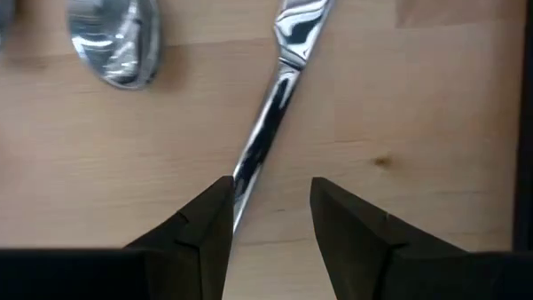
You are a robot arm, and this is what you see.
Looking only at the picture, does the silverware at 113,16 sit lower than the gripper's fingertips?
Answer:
No
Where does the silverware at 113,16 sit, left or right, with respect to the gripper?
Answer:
left
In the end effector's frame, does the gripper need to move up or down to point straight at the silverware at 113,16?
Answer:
up
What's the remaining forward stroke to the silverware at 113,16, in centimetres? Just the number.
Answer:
2.8
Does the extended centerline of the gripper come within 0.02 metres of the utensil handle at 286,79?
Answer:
No
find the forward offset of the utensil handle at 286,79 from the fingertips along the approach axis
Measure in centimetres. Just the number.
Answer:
3.3
